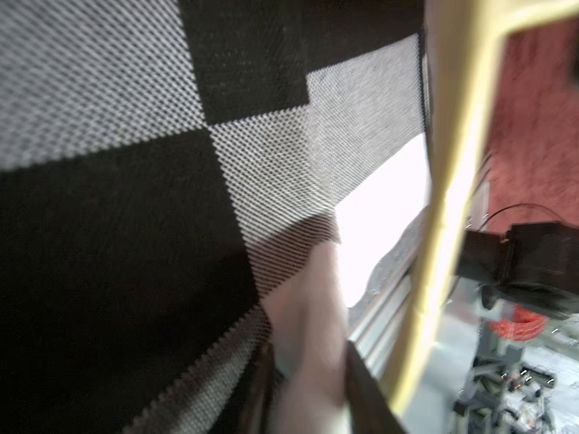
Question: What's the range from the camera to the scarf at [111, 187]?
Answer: The scarf at [111, 187] sits about 6.3 centimeters away.

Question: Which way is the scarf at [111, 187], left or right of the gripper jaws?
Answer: The answer is left.

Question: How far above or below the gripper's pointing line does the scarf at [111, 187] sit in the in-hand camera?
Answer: Estimate: 6.5 centimeters up.

